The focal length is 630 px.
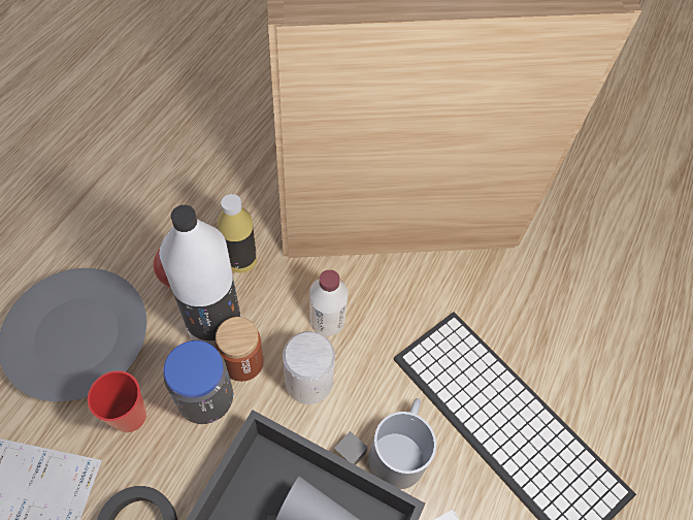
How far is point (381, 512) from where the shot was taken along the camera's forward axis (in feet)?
2.90

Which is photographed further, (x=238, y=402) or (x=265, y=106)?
(x=265, y=106)

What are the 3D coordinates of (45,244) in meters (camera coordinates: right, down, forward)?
(-0.529, -0.028, 1.083)

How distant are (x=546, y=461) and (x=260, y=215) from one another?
2.005 ft

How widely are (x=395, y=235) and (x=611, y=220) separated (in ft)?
1.33

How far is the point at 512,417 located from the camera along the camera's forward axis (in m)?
0.95

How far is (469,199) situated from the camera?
99.4 cm

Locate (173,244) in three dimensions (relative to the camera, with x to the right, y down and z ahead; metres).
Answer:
(-0.215, -0.020, 0.778)

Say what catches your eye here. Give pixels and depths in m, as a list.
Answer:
- keyboard (512, 426): 0.944 m
- bottle (328, 303): 0.935 m
- jar (198, 382): 0.840 m

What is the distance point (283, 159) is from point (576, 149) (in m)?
0.66

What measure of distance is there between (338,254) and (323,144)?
28.3 cm

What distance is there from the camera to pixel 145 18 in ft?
4.61

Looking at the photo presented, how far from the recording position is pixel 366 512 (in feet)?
2.89

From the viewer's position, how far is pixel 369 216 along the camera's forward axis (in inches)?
39.67

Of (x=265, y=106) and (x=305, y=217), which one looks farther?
(x=265, y=106)

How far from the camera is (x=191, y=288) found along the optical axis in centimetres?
82.0

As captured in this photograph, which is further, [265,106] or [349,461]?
[265,106]

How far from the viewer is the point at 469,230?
1069 mm
